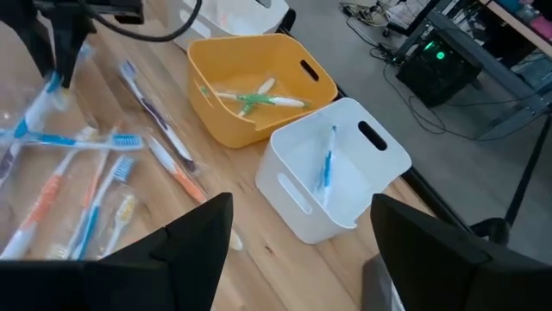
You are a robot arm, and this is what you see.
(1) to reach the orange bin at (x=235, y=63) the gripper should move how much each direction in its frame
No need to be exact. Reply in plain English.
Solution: To get to the orange bin at (x=235, y=63): 3 in to the left, 2 in up and 14 in forward.
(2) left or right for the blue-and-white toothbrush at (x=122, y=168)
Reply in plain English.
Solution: Left!
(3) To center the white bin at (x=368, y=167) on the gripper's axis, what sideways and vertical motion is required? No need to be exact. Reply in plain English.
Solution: The alignment correction needed for the white bin at (x=368, y=167) in the gripper's own frame is 5 in to the right and 5 in down.
